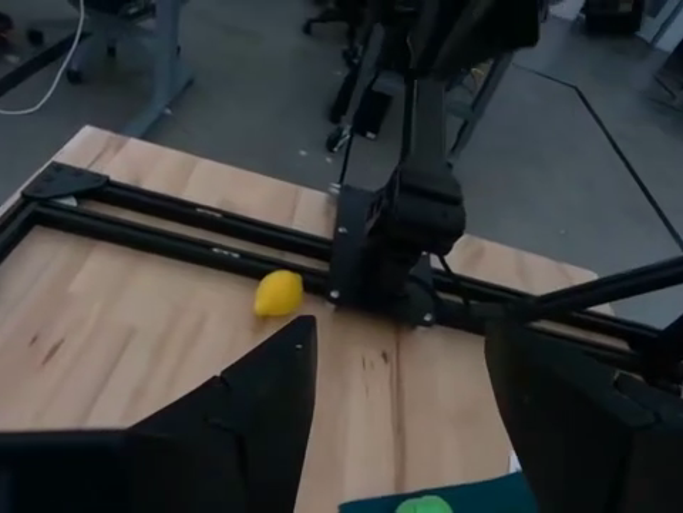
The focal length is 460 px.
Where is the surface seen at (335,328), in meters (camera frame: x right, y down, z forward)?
(-0.006, 0.076, 0.491)

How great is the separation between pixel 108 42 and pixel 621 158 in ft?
11.529

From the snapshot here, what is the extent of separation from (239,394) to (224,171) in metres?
0.587

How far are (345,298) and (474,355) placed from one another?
16.5cm

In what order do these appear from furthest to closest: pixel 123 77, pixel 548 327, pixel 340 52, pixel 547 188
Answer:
1. pixel 340 52
2. pixel 547 188
3. pixel 123 77
4. pixel 548 327

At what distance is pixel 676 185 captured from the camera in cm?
342.3

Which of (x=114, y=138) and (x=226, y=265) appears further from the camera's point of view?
(x=114, y=138)

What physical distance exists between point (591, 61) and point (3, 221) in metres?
6.279

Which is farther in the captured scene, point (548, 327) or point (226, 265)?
point (548, 327)

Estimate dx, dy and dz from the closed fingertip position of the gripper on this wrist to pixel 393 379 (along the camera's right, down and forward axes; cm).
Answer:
(3.8, 10.5, 35.6)

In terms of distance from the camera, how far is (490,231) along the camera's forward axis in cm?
222.5

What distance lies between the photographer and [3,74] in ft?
6.809

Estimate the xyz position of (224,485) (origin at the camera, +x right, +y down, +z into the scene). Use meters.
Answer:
(-0.014, 0.026, 0.053)

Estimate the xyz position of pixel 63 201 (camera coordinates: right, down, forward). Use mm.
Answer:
(-288, -57, 488)

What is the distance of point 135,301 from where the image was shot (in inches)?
17.62

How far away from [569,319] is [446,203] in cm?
28.6

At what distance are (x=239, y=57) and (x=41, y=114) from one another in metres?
1.276

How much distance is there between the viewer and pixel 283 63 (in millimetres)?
2996

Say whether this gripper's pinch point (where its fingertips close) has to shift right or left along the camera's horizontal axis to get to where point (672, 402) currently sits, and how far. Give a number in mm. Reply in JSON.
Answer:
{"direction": "right", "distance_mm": 32}

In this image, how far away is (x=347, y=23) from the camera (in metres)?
3.604

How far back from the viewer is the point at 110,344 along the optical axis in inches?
16.12

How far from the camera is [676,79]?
5.512 m

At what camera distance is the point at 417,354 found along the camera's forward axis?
496 millimetres

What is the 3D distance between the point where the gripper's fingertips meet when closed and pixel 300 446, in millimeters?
34

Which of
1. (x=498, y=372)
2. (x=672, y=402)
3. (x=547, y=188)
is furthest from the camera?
(x=547, y=188)

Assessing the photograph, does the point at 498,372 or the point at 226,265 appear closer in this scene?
the point at 498,372

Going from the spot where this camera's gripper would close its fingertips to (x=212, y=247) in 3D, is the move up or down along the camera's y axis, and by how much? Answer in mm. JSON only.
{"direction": "up", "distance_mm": 30}
